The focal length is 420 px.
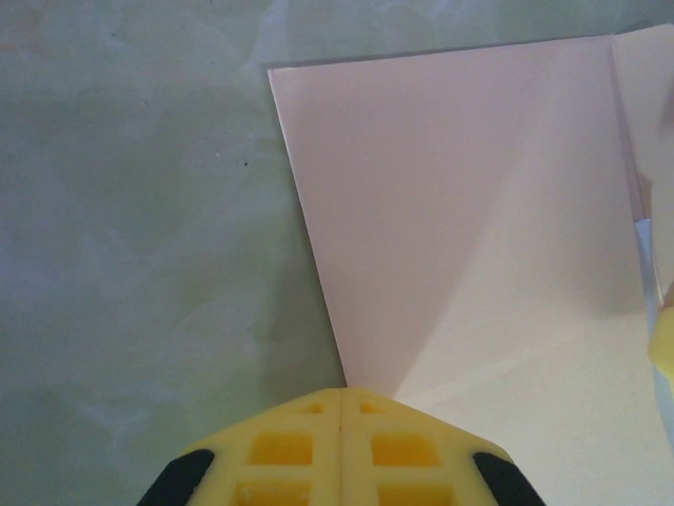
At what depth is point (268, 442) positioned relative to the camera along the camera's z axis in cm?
7.2

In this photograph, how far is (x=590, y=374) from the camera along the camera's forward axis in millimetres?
119

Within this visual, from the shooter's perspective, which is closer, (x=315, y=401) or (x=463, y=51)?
(x=315, y=401)

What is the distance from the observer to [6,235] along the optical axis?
7.3 centimetres

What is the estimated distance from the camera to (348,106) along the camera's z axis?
95 millimetres

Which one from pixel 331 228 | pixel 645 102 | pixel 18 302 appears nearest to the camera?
pixel 18 302

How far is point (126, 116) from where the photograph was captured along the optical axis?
0.261ft

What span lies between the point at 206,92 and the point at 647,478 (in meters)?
0.17

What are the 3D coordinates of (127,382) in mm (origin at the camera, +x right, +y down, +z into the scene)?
(-40, 25, 79)

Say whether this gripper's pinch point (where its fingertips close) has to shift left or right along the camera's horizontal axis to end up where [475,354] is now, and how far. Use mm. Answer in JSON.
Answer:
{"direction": "right", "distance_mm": 34}

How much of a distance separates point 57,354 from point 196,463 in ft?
0.12

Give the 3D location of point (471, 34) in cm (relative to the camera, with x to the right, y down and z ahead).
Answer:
(3.5, -5.7, 10.7)

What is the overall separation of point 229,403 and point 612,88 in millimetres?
138

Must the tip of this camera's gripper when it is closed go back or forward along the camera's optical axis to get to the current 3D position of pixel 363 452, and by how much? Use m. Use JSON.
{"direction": "back", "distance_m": 0.031}

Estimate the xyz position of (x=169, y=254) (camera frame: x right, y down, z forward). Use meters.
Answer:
(-0.033, 0.000, 0.082)

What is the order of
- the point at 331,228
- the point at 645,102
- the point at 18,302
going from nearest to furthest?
1. the point at 18,302
2. the point at 331,228
3. the point at 645,102

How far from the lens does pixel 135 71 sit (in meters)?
0.08

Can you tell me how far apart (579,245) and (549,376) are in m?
0.04

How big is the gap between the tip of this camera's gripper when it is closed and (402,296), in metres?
0.03

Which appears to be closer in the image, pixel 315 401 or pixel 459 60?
pixel 315 401

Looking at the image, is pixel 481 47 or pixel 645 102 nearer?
pixel 481 47

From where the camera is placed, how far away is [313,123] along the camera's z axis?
9.2 cm

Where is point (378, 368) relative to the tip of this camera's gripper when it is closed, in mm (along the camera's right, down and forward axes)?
(9, -3, 2)

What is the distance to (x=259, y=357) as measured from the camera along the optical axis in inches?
3.45

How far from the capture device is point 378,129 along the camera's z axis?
9.8 centimetres

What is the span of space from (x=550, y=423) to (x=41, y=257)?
0.13 meters

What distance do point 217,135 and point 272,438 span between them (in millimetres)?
60
